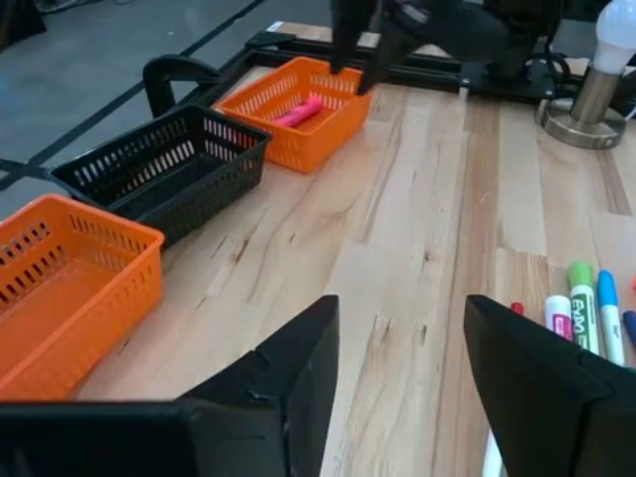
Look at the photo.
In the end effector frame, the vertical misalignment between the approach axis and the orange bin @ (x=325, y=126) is 1.8 centimeters up.
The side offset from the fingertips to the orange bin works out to 5.3 centimeters to the left.
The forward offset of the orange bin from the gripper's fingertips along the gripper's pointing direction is 34.7 centimeters.
